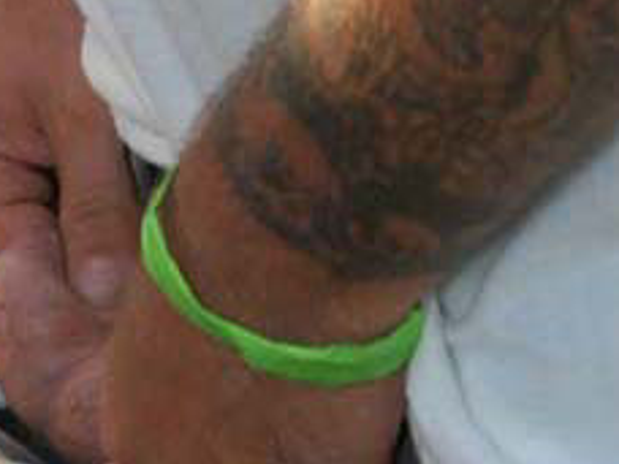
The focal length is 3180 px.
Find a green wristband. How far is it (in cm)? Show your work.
Location: (264, 348)
Edge pixels: (145, 261), (392, 373)
Size in the image = sqrt((392 - 145)^2 + (373 - 261)^2) = 271 px
True size: about 7.3 cm
Depth = focal length * true size / size in the image = 3180 * 7.3 / 271 = 85.7 cm
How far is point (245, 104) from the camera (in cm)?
83.6
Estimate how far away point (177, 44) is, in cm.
94.4
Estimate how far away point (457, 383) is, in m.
0.836
